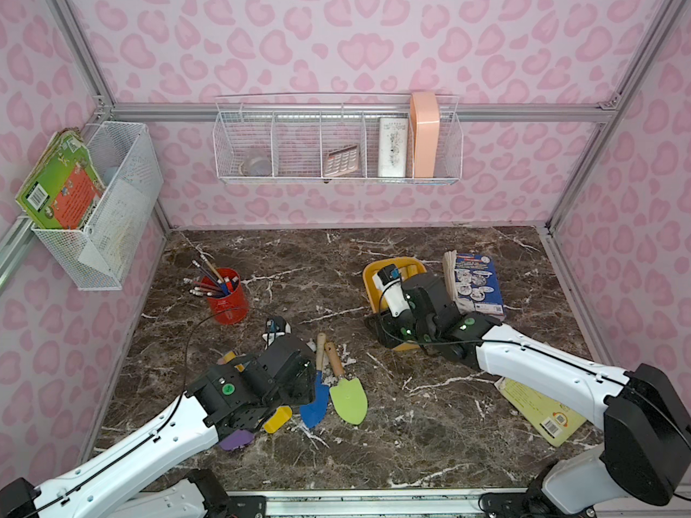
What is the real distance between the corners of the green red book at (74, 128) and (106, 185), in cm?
13.3
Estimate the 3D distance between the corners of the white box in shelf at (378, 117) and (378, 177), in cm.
13.6
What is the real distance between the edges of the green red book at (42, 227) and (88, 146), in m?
0.182
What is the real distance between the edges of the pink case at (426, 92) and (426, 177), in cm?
18.0
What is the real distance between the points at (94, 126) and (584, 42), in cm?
108.0
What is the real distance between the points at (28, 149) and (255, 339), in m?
0.593
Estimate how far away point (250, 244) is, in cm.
120.1
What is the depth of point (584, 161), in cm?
107.6
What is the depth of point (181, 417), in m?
0.486
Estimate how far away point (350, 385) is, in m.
0.912
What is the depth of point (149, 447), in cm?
45.6
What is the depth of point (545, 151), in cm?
108.7
